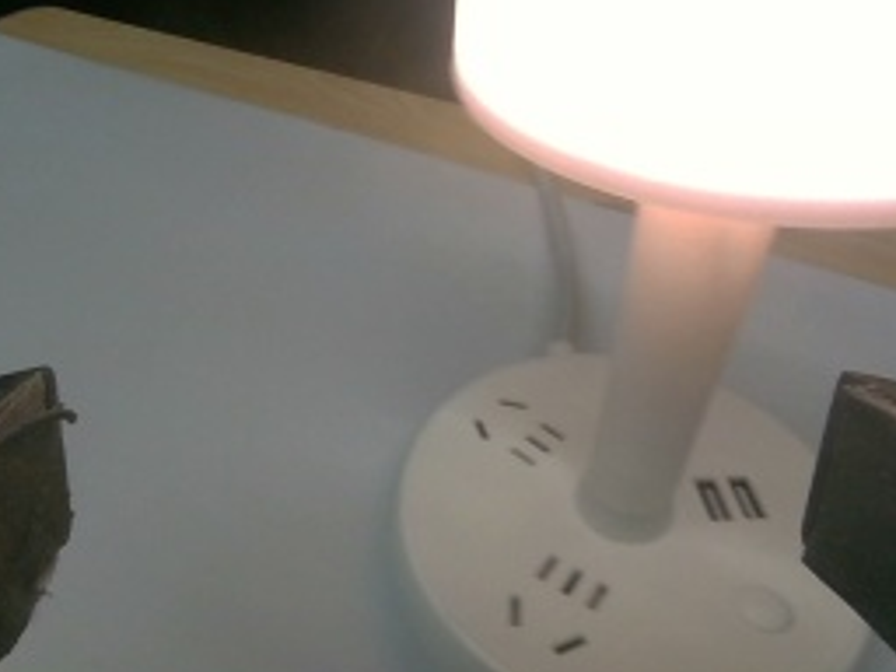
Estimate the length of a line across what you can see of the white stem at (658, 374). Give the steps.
True span ≈ 2.1 cm
Endpoints: (610, 364), (716, 387)
Span in pixels = sqrt((716 - 610)^2 + (387 - 364)^2) = 108 px
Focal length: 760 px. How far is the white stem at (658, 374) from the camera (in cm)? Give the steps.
Distance from the camera = focal length * true span / span in pixels = 760 * 2.1 / 108 = 14.8 cm
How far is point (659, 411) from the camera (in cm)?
15.7
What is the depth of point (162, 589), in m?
0.215
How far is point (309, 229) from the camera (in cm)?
34.2
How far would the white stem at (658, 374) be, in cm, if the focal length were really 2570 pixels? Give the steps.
Distance from the camera = focal length * true span / span in pixels = 2570 * 2.1 / 108 = 50.0 cm
